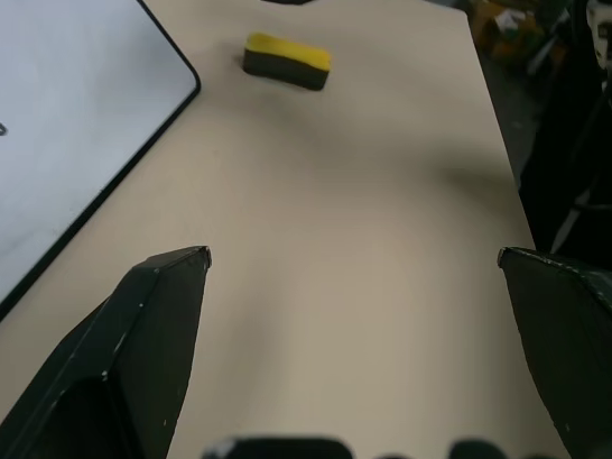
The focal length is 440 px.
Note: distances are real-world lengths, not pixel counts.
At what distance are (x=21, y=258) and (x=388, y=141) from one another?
9.50 inches

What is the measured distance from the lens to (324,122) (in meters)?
0.319

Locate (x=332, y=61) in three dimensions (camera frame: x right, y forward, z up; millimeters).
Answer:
(24, 391, 151)

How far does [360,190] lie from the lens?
278 mm

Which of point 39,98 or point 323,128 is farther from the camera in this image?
point 323,128

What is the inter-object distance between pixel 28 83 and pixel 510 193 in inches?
12.11

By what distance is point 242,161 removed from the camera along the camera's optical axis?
26.7cm

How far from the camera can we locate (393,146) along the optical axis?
0.322m

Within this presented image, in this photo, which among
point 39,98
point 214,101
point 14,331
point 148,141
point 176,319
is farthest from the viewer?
point 214,101

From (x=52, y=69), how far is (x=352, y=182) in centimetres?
17.3

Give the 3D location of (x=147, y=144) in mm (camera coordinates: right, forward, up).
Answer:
(-89, 248, 48)

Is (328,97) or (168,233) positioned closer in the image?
(168,233)

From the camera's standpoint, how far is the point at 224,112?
0.295 m

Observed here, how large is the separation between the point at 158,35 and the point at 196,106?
5.0 centimetres

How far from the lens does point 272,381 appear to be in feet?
0.586

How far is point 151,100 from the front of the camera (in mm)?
260

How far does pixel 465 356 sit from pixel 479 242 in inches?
3.41

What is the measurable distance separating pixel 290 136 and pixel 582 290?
0.245 metres

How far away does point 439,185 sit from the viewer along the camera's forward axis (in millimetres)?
304

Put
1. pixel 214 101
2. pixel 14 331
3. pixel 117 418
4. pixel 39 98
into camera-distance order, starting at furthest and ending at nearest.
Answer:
pixel 214 101 > pixel 39 98 > pixel 14 331 > pixel 117 418

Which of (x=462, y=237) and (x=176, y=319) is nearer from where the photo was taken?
(x=176, y=319)

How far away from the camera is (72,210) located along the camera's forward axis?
0.655 ft

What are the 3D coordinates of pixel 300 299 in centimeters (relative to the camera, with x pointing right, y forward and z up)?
(-0.2, 21.0, -3.3)
